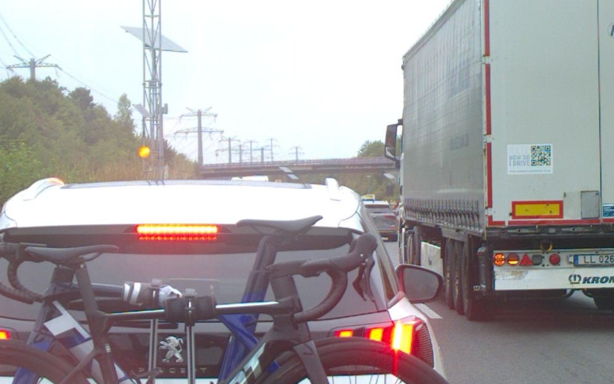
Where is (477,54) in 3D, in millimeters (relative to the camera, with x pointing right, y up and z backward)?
(2119, 1694, -25924)

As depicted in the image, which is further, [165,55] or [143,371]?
[165,55]

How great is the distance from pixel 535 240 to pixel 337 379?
56.4 ft

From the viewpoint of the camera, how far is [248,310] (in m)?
5.71

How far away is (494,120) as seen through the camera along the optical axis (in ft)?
75.8

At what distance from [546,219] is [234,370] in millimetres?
17109

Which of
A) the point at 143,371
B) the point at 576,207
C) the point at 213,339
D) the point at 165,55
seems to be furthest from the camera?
the point at 165,55

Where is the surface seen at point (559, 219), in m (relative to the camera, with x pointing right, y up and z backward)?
(2.74, -0.29, -22.61)

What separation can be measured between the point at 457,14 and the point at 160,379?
2266 cm

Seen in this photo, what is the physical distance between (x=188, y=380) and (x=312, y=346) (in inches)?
20.6

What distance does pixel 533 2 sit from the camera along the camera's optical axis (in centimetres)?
2260

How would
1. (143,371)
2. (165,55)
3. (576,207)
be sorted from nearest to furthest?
1. (143,371)
2. (576,207)
3. (165,55)

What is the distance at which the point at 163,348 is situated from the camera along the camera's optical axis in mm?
5876

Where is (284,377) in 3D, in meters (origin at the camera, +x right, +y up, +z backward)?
(-0.06, -0.49, -5.59)

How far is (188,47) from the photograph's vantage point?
68.3 m

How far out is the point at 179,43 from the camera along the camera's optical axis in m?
65.0

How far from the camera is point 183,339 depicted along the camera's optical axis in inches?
220

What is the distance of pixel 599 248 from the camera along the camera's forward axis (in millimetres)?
26164

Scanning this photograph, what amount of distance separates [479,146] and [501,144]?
3.12 m

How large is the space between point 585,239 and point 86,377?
1724cm

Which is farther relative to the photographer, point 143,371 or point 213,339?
point 143,371

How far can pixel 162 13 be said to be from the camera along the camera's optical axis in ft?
213
